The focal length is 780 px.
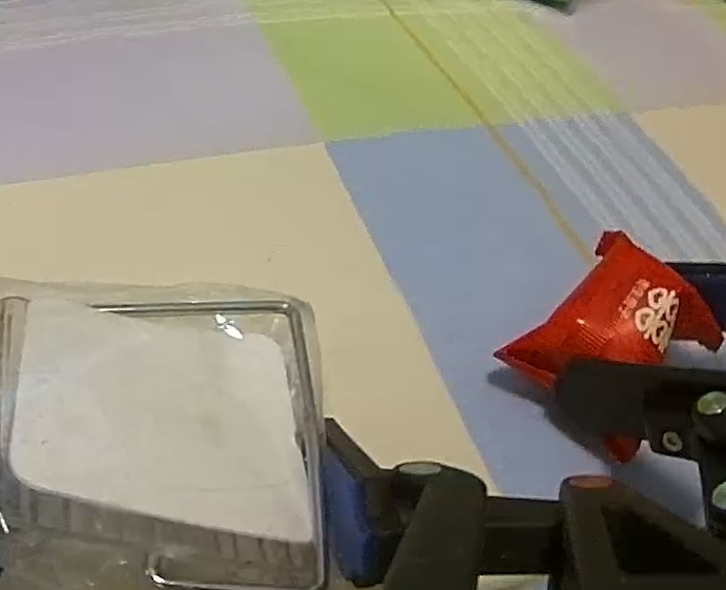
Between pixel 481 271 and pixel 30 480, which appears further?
pixel 481 271

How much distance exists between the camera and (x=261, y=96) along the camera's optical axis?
0.945 ft

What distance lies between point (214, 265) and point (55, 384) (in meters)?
0.101

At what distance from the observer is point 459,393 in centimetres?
20.2

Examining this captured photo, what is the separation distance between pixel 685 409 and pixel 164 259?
0.145m

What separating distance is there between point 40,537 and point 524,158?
8.91 inches

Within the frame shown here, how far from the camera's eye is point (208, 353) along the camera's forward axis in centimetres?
14.2

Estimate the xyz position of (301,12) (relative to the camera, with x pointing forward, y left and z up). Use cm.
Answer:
(34.6, 2.5, 13.0)

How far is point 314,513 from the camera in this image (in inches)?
4.86

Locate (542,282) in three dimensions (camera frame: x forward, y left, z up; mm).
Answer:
(238, -56, 3)

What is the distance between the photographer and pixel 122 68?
290mm

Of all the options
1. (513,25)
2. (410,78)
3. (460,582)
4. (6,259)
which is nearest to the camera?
(460,582)

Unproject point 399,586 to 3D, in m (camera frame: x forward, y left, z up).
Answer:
(0.078, -0.005, -0.030)

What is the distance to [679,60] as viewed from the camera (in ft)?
1.244

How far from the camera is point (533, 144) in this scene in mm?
295

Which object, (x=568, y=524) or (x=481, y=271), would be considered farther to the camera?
(x=481, y=271)

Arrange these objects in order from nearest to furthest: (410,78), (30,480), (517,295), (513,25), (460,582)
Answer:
(460,582), (30,480), (517,295), (410,78), (513,25)

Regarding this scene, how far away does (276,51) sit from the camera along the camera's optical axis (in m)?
0.315

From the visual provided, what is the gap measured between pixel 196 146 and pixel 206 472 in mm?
162

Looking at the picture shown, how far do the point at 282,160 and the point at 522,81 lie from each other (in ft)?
0.419

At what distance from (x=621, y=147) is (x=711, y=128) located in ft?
0.213

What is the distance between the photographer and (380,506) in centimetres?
11.0

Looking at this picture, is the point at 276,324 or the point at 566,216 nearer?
the point at 276,324
